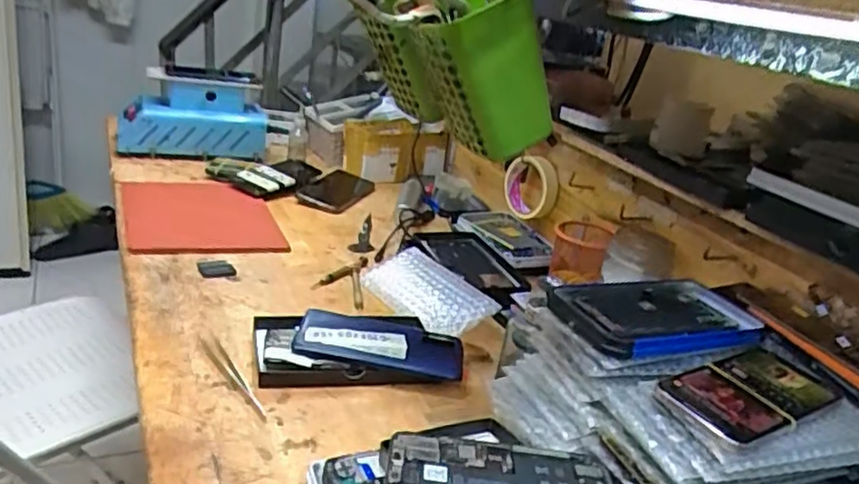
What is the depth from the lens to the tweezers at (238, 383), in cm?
60.4
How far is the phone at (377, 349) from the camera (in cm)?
66.8
